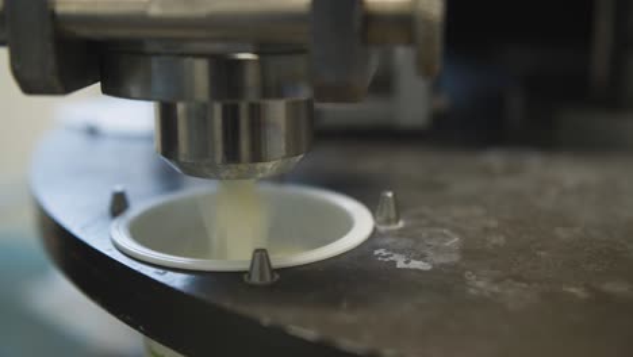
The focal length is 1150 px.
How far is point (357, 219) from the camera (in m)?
0.430
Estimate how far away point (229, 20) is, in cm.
34.2
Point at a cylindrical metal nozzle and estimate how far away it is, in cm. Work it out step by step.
Location: (234, 137)
Edge pixels: (156, 139), (311, 134)
Span in the image = √((311 − 156)² + (139 − 134)²) = 155 px
True span ≈ 5.0 cm
Distance from the camera = focal length × true span ÷ span in the image = 1150 × 5.0 ÷ 155 = 37.1 cm
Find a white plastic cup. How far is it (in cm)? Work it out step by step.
Location: (287, 230)
Edge pixels: (111, 235), (371, 222)
Span in the image = √((371 − 111)² + (235 − 222)²) = 260 px
True span ≈ 10.1 cm
Distance from the camera = focal length × true span ÷ span in the image = 1150 × 10.1 ÷ 260 = 44.7 cm
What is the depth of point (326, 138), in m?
0.584
